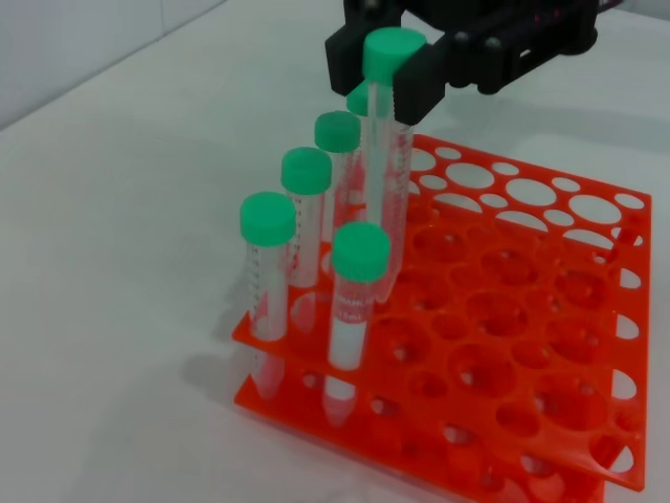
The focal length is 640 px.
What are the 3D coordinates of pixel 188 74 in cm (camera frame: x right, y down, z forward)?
(-12.2, -15.7, 56.2)

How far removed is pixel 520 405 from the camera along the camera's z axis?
0.26 m

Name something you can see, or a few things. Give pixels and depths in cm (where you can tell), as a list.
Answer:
- tube (382, 169)
- rack (523, 357): 28.0 cm

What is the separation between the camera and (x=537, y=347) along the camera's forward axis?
283 mm

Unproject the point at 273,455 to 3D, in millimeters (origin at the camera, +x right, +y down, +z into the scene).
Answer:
(-25, 91, 290)

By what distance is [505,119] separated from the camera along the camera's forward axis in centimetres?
55.2

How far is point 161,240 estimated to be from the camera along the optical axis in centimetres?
39.4

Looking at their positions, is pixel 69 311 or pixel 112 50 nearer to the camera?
pixel 69 311

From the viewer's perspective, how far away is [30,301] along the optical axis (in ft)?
1.14

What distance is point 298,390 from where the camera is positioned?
307mm

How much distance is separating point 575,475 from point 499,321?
7.4cm

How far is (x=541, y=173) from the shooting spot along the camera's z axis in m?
0.39

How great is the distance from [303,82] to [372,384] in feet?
1.24

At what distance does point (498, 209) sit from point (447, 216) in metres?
0.03

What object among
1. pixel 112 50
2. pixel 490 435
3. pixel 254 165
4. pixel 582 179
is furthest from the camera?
pixel 112 50

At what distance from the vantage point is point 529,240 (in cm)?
34.5

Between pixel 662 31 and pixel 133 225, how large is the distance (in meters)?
0.66

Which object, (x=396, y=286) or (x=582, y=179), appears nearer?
(x=396, y=286)
